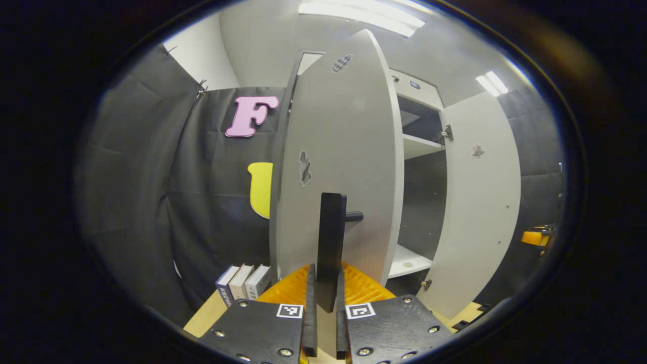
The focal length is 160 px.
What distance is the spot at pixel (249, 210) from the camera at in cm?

66.2 cm.

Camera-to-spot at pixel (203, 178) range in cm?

60.0 cm.

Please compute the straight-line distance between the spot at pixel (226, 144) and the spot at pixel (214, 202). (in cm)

30.7 cm.

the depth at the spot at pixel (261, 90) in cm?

68.1 cm.

